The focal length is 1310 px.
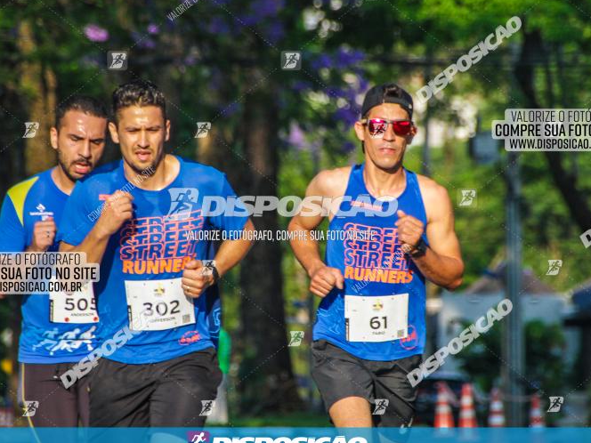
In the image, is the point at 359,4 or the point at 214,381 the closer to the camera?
the point at 214,381

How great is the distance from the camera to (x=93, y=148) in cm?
816

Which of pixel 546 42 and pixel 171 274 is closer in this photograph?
pixel 171 274

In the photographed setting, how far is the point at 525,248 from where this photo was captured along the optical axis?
4784cm

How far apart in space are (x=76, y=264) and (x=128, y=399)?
85 centimetres

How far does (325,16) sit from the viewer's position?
19.9 metres

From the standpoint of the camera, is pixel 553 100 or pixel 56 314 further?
pixel 553 100

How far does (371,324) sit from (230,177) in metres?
16.6

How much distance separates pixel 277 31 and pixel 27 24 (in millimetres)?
3632

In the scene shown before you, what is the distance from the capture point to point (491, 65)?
21.9 meters

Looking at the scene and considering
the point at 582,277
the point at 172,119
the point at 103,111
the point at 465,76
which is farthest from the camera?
the point at 582,277

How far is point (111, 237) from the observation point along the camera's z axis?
7114 mm

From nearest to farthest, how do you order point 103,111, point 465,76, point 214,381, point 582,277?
point 214,381
point 103,111
point 465,76
point 582,277

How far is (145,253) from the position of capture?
7.09 metres

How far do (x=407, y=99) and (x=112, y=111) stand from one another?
172cm

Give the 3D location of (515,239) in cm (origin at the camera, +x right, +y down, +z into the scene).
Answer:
(340, 28, 2014)

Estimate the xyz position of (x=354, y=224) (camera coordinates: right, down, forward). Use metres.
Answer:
(0.34, 0.02, 7.47)

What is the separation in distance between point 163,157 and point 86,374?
139 cm

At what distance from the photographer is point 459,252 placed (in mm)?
7648

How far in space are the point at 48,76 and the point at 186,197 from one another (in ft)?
36.9

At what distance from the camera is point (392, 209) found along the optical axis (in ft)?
24.6

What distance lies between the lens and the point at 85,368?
7.64 metres

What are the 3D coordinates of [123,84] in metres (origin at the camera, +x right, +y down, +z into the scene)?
(-0.97, -0.77, 7.35)
